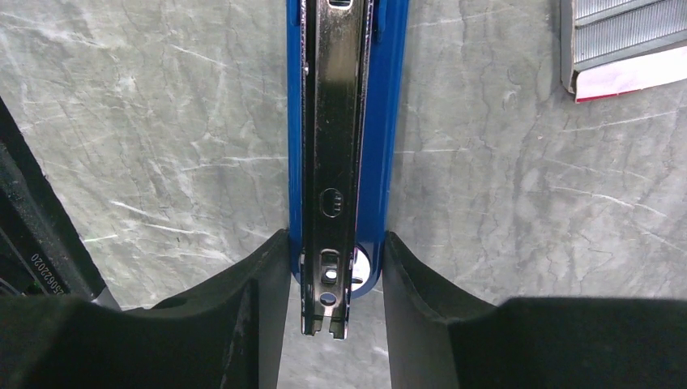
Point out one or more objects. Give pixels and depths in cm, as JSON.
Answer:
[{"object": "grey ribbed staple tray", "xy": [620, 28], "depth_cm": 10.1}]

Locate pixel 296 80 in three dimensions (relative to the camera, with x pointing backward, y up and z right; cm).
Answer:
(-10.4, 3.3, -1.6)

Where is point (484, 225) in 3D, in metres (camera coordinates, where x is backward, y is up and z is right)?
(-0.146, -0.014, 0.056)

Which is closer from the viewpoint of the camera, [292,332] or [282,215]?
[282,215]

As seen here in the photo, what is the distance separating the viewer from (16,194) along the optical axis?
146mm

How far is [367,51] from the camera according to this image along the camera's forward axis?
0.090 metres

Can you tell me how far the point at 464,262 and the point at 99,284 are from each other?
18.2 centimetres

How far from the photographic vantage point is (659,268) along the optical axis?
155 millimetres

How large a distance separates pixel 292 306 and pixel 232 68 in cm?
12.0

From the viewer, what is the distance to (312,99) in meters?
0.095

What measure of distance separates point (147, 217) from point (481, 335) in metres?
0.153

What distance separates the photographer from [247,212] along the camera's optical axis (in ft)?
0.485

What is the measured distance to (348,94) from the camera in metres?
0.095

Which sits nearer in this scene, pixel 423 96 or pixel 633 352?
pixel 633 352

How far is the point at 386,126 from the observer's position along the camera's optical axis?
11.1cm

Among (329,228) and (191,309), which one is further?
(329,228)

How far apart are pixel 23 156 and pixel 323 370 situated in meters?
0.184

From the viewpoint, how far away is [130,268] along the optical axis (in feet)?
0.561
